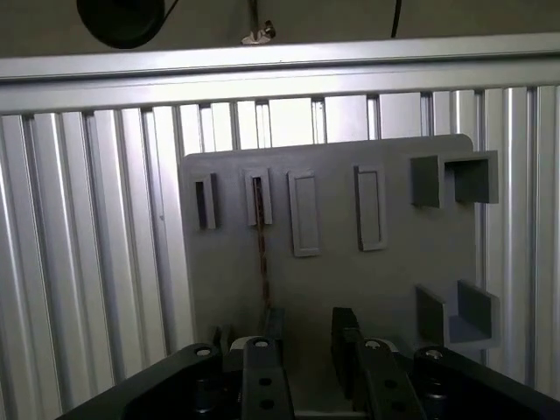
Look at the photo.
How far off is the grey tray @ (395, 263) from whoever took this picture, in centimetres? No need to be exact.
around 25 centimetres

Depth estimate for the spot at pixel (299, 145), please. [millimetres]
around 236 millimetres

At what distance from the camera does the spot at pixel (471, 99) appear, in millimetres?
around 248 millimetres

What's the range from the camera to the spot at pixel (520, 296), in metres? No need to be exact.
around 0.26 metres

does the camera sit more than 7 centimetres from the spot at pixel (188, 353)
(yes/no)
yes

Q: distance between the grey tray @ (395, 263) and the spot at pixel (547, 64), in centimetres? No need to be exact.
around 18 centimetres

